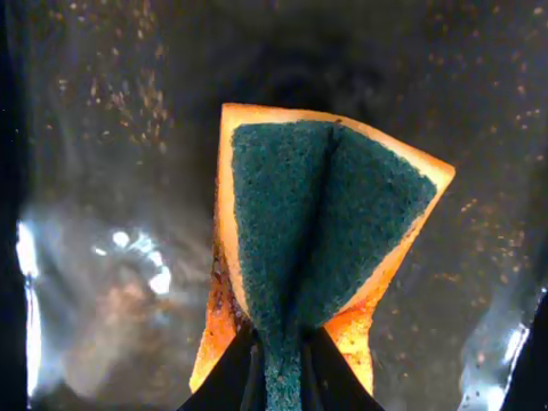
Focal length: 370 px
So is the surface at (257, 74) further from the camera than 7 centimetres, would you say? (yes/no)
Yes.

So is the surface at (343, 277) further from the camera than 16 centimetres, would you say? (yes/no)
No.

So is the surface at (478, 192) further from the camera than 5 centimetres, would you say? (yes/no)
Yes.

